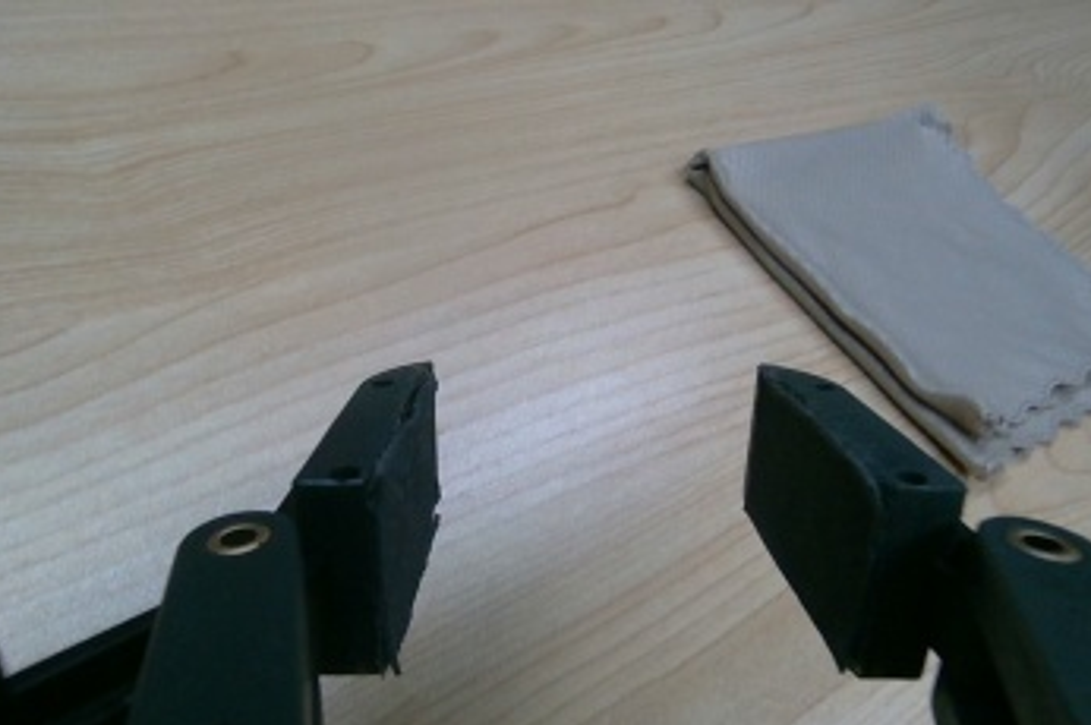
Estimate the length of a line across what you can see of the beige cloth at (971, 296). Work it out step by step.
Physical size ≈ 12.6 cm
Opposite edges: (811, 136), (1085, 410)
Apparent size = √((1085 − 811)² + (410 − 136)²) = 387 px
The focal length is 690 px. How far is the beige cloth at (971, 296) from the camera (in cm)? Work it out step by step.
Distance = focal length × physical size / apparent size = 690 × 12.6 / 387 = 22.5 cm
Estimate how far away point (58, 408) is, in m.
0.136
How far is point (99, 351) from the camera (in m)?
0.145
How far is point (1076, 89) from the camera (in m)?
0.348
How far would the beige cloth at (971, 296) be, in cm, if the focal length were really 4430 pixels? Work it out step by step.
Distance = focal length × physical size / apparent size = 4430 × 12.6 / 387 = 144.2 cm
